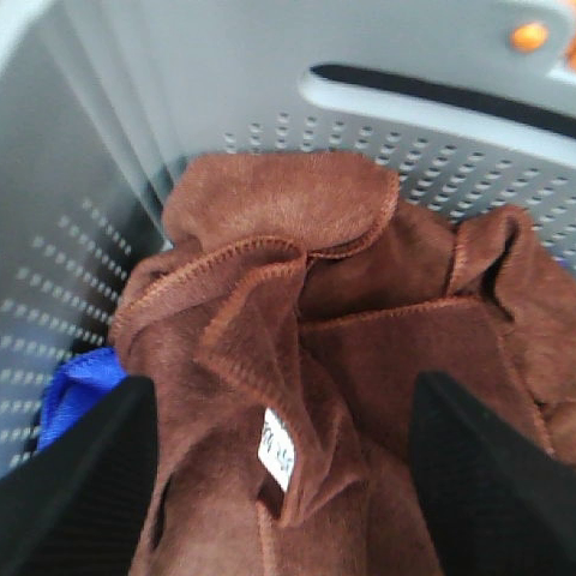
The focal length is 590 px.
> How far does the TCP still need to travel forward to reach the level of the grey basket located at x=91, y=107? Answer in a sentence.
The remaining forward travel before the fingers are even with the grey basket is 8.4 cm.
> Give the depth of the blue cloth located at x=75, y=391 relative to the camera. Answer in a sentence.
In camera coordinates, the blue cloth has a depth of 23.1 cm.
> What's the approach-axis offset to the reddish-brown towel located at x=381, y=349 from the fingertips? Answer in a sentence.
Projected onto the approach axis, the distance from the fingertips to the reddish-brown towel comes to 11.1 cm.
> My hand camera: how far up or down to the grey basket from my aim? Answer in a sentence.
In the eye-in-hand camera, the up/down gap between the gripper's aim and the grey basket is 5.2 cm up.
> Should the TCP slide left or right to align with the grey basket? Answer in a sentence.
Relative to the end effector, the grey basket falls on the left.
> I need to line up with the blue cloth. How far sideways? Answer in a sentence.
With respect to the gripper tips, the lateral displacement of the blue cloth is 7.9 cm left.
